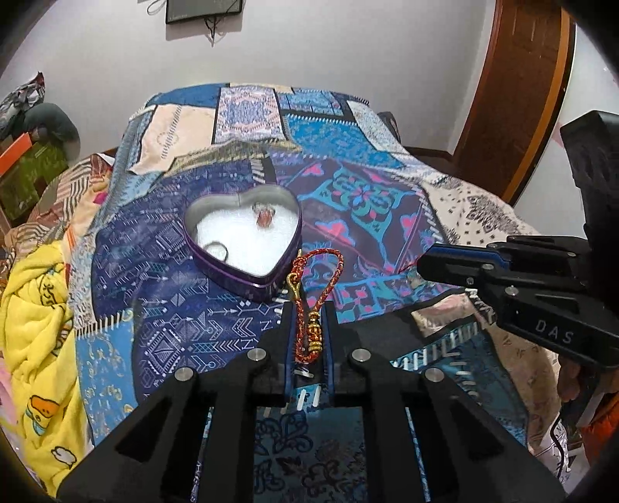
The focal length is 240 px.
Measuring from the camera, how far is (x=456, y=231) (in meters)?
0.27

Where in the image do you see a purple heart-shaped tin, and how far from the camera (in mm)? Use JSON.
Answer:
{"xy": [216, 267], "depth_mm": 160}

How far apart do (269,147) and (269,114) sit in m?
0.28

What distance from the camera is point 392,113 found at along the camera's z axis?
4.583 feet

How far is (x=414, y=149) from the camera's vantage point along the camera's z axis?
1806 millimetres

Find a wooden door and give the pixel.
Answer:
[522,96]

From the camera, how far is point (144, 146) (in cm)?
36.4

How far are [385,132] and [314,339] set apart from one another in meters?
0.71

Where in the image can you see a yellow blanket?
(35, 329)

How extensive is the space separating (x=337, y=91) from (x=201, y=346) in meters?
1.58

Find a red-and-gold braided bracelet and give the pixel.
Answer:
(321, 274)

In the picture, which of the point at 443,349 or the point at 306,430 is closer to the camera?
the point at 306,430

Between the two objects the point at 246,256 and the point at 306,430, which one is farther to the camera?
the point at 246,256

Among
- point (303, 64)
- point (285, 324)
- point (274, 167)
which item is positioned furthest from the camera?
point (303, 64)

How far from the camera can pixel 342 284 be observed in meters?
0.20

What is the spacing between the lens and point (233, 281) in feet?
0.53

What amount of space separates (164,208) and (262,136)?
0.34 meters

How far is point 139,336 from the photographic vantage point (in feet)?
0.44

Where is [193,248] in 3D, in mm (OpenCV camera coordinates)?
(-87, -1, 162)

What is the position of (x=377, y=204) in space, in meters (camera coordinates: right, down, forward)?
(0.074, -0.049, 0.252)

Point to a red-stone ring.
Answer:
(264,215)

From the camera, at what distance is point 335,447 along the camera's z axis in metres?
0.10
